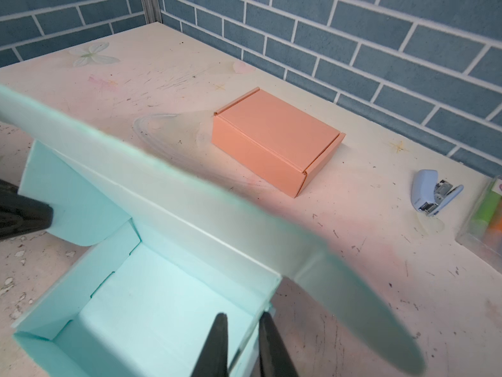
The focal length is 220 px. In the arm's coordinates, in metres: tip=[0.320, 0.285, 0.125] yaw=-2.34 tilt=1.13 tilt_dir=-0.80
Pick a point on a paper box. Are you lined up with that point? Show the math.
Paper box: pixel (153, 273)
Where the gripper would land if lowered straight down: (230, 352)
Error right in the image: about -0.077 m
Error up in the image: about 0.061 m
Image right, in the arm's axes = (cos(yaw), sin(yaw)) = (cos(-2.34), sin(-2.34)) = (-0.696, -0.718)
Image up, in the arm's axes = (-sin(yaw), cos(yaw)) = (0.718, -0.696)
Move = error right * image right + error up * image up = -0.077 * (-0.696, -0.718) + 0.061 * (0.718, -0.696) = (0.097, 0.013) m
New position = tip + move = (0.320, 0.285) + (0.097, 0.013) = (0.417, 0.298) m
Distance to move = sqrt(0.097^2 + 0.013^2) = 0.098 m
Lined up (within 0.02 m)? 0.098 >= 0.02, so no
